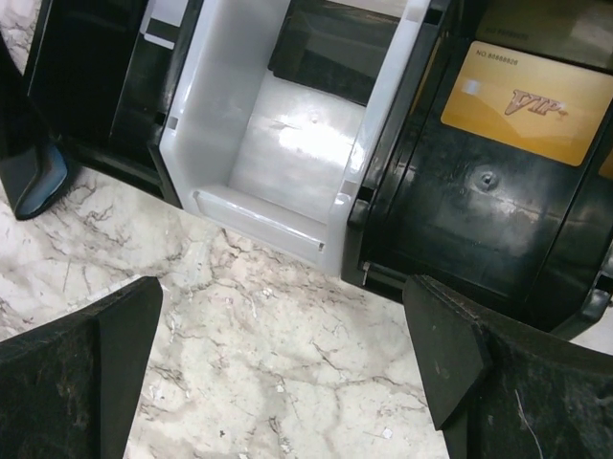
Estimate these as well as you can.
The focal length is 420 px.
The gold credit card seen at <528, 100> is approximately 2.1 in in width.
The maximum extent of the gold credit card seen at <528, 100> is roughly 3.3 in.
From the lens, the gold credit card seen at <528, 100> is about 9.8 in away.
